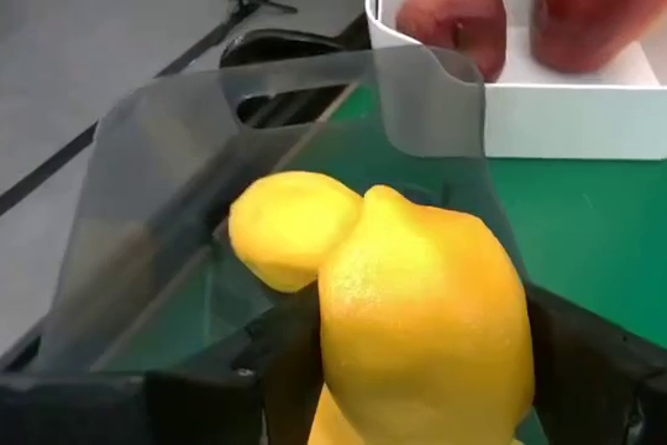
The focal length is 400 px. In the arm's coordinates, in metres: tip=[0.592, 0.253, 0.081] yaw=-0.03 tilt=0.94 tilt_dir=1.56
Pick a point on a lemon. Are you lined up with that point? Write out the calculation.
Lemon: pixel (420, 323)
Going straight down, the gripper lands at: (424, 296)
Error right in the image ~ -0.002 m
Error up in the image ~ -0.017 m
Image right, in the arm's axes = (cos(yaw), sin(yaw)) = (cos(-0.03), sin(-0.03)) = (1.000, -0.030)
Image up, in the arm's axes = (-sin(yaw), cos(yaw)) = (0.030, 1.000)
Move = error right * image right + error up * image up = -0.002 * (1.000, -0.030) + (-0.017) * (0.030, 1.000) = (-0.003, -0.017) m
Target = tip + move = (0.592, 0.253) + (-0.003, -0.017) = (0.589, 0.236) m
Distance to move = sqrt((-0.003)**2 + (-0.017)**2) = 0.017 m
Lined up (within 0.02 m)? 0.017 < 0.02, so yes
